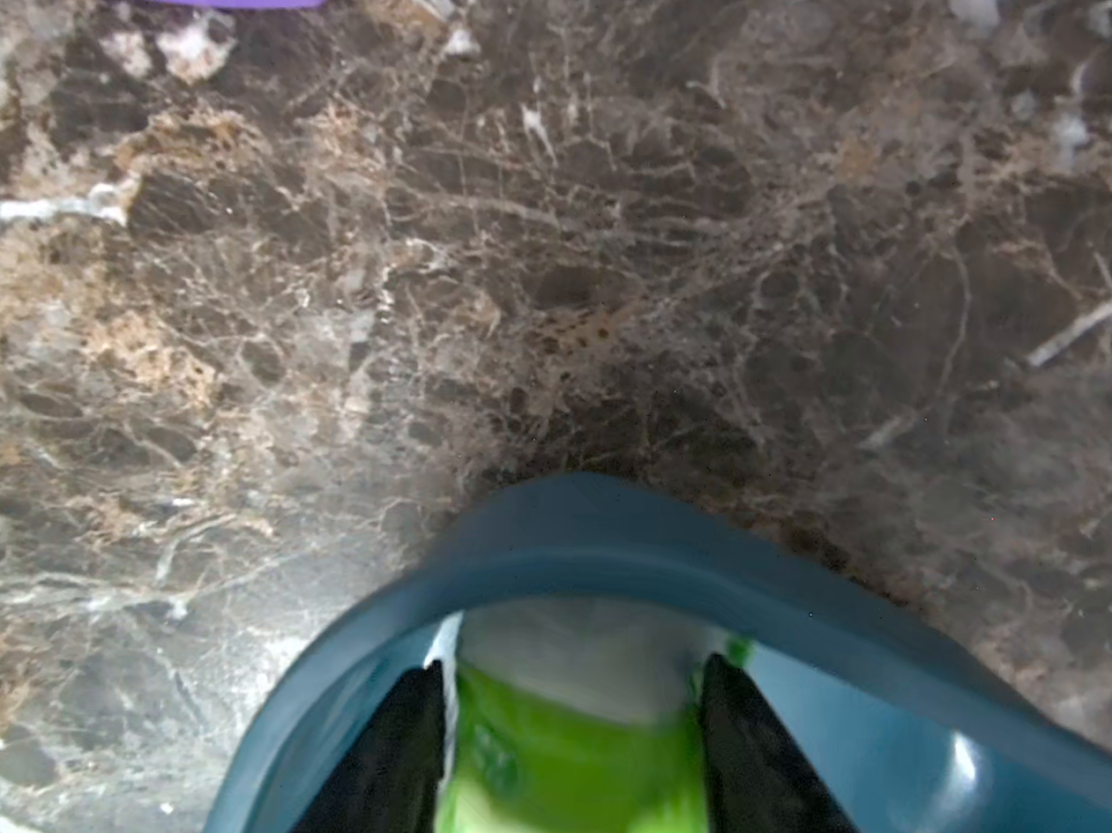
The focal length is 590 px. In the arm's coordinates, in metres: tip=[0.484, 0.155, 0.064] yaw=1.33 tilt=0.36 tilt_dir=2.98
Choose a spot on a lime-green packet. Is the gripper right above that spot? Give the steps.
Lime-green packet: at (570, 760)
Spot straight below the gripper: (568, 687)
Error right in the image ≈ 0.000 m
Error up in the image ≈ 0.002 m
Image right, in the arm's axes = (cos(yaw), sin(yaw)) = (cos(1.33), sin(1.33)) = (0.238, 0.971)
Image up, in the arm's axes = (-sin(yaw), cos(yaw)) = (-0.971, 0.238)
Move = error right * image right + error up * image up = 0.000 * (0.238, 0.971) + 0.002 * (-0.971, 0.238) = (-0.002, 0.000) m
New position = tip + move = (0.484, 0.155) + (-0.002, 0.000) = (0.482, 0.155) m
Distance to move = sqrt((-0.002)^2 + 0.000^2) = 0.002 m
Lined up (within 0.02 m)? 0.002 < 0.02, so yes
